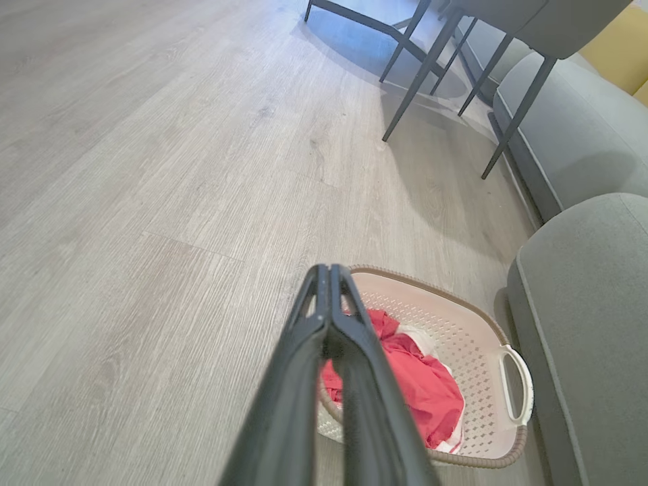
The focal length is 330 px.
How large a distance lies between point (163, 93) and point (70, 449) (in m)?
0.82

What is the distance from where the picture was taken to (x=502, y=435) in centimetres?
42.2

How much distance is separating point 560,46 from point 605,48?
1.50 m

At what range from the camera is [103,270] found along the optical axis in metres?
0.54

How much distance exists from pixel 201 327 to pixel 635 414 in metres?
0.61

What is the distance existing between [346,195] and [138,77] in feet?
2.16

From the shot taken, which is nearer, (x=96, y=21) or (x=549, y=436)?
(x=549, y=436)

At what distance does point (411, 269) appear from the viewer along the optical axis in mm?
744

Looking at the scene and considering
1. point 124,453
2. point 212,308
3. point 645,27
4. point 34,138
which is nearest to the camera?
point 124,453

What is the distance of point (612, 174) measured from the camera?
83.9cm

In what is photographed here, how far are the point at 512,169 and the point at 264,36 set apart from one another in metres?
1.14

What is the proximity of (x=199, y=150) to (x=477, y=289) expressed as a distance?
73.8 cm

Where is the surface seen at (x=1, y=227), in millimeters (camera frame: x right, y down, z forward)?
(-522, -24, 528)

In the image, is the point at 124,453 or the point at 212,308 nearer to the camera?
the point at 124,453

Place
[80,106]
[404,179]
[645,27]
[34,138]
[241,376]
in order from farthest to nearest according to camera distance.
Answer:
[645,27]
[404,179]
[80,106]
[34,138]
[241,376]

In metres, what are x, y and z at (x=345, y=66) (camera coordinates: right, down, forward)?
(0.091, -0.769, 1.383)

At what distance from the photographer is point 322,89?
3.850 ft

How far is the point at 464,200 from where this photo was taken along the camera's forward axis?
3.283 ft

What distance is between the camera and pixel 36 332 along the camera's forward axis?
452mm

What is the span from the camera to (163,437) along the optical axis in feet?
1.38

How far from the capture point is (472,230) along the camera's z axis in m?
0.91

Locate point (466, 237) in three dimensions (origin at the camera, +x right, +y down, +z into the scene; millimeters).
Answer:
(390, -16, 880)

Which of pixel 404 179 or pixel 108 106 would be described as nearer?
pixel 108 106
